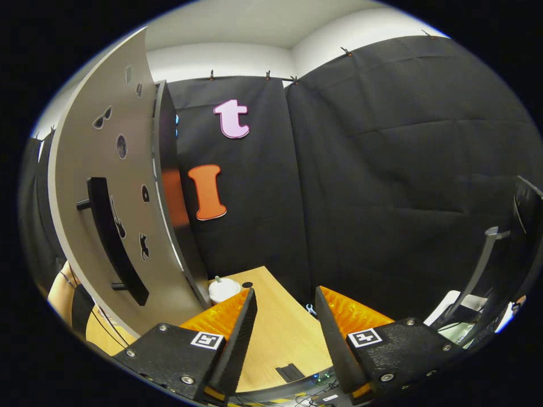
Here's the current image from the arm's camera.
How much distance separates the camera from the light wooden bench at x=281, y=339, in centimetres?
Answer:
15.0 cm
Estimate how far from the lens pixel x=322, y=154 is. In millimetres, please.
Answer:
333 mm
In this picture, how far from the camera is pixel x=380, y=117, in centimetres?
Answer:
20.8 cm
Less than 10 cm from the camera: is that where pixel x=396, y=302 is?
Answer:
no
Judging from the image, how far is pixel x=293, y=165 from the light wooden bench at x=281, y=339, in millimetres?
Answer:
359 mm
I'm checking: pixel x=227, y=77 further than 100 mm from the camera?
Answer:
yes
